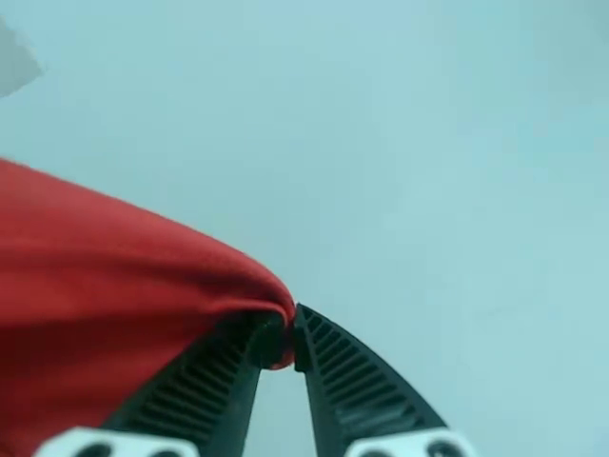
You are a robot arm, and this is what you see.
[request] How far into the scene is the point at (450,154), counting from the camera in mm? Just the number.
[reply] 451
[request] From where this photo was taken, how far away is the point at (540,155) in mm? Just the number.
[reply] 469
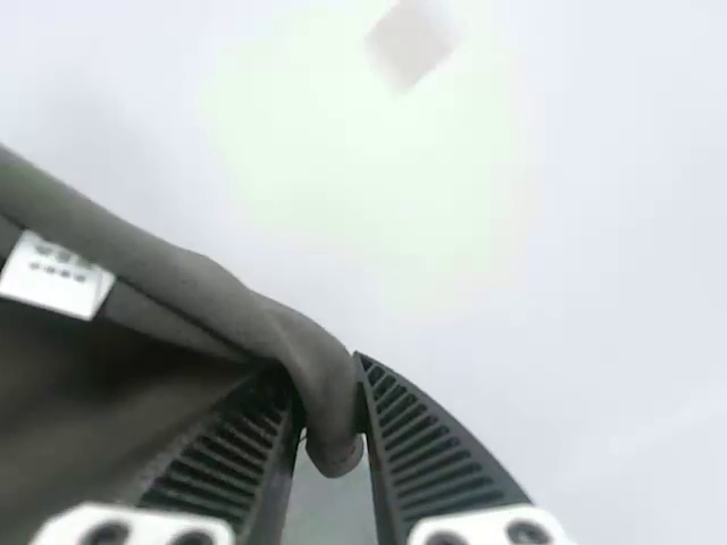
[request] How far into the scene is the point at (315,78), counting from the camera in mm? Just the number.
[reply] 468
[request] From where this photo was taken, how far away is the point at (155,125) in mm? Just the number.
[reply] 487
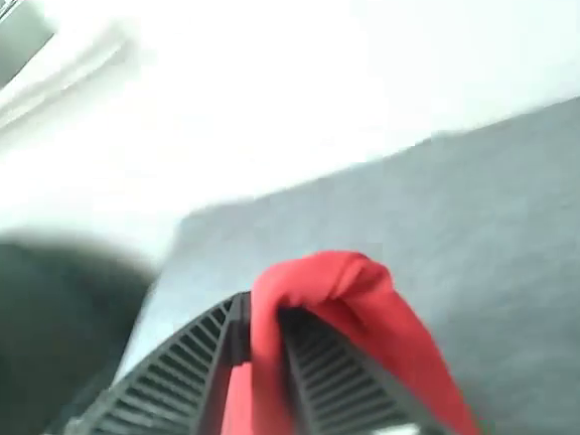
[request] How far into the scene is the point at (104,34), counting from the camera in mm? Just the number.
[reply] 528
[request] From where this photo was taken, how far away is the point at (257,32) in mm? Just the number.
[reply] 480
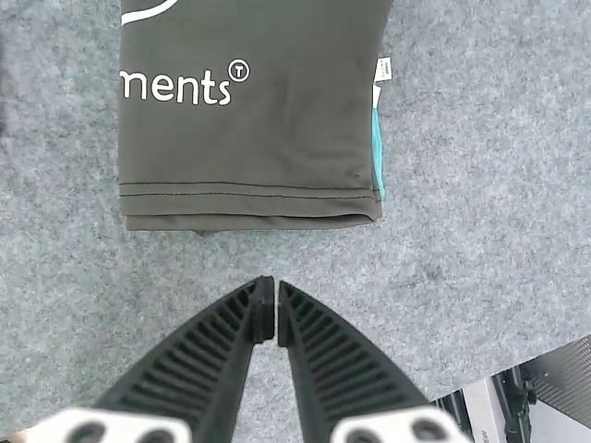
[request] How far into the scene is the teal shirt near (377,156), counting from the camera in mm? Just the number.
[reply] 269
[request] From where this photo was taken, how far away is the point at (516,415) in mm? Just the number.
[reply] 1013
